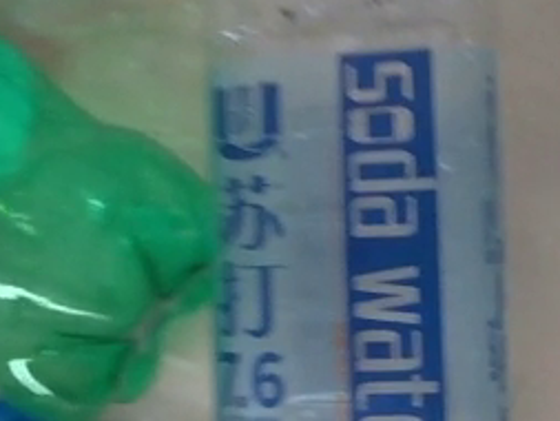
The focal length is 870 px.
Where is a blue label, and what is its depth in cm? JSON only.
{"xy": [364, 364], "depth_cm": 14.5}
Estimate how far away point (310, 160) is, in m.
0.149
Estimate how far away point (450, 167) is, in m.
0.147
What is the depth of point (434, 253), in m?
0.145
